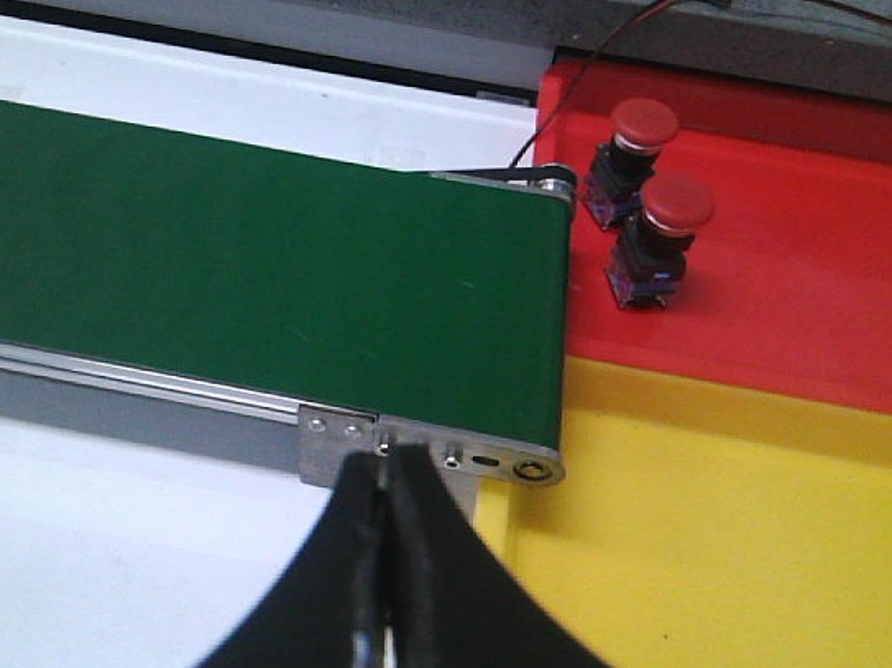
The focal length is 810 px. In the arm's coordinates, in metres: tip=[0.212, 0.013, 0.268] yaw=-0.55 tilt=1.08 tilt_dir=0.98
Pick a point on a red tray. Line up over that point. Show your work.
Red tray: pixel (790, 304)
Going straight down, the gripper lands: below the image
Gap right in the image ≈ 0.253 m
Gap up in the image ≈ 0.258 m
Image right, in the arm's axes = (cos(yaw), sin(yaw)) = (cos(-0.55), sin(-0.55)) = (0.853, -0.523)
Image up, in the arm's axes = (-sin(yaw), cos(yaw)) = (0.523, 0.853)
Move = gap right × image right + gap up × image up = 0.253 × (0.853, -0.523) + 0.258 × (0.523, 0.853) = (0.351, 0.088) m
Goal = tip + move = (0.212, 0.013) + (0.351, 0.088) = (0.563, 0.101) m
Length of the move = √(0.351² + 0.088²) = 0.362 m
Lined up before moving (within 0.02 m)? 0.362 ≥ 0.02, so no
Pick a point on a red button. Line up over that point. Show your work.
Red button: pixel (644, 122)
Going straight down, the gripper lands: below the image
Gap right in the image ≈ 0.156 m
Gap up in the image ≈ 0.321 m
Image right, in the arm's axes = (cos(yaw), sin(yaw)) = (cos(-0.55), sin(-0.55)) = (0.853, -0.523)
Image up, in the arm's axes = (-sin(yaw), cos(yaw)) = (0.523, 0.853)
Move = gap right × image right + gap up × image up = 0.156 × (0.853, -0.523) + 0.321 × (0.523, 0.853) = (0.301, 0.192) m
Goal = tip + move = (0.212, 0.013) + (0.301, 0.192) = (0.513, 0.205) m
Length of the move = √(0.301² + 0.192²) = 0.357 m
Lined up before moving (within 0.02 m)? 0.357 ≥ 0.02, so no
